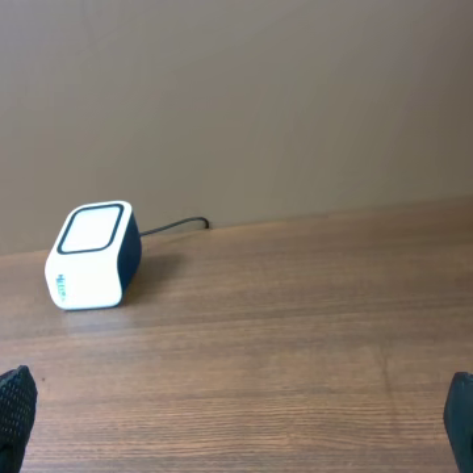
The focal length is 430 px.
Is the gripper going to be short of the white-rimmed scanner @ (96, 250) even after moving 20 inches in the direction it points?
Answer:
No
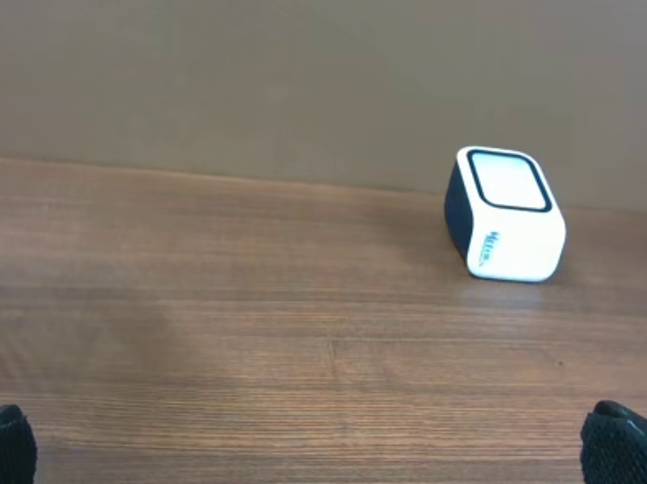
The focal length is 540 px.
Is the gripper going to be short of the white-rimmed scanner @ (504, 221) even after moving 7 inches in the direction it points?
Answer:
Yes
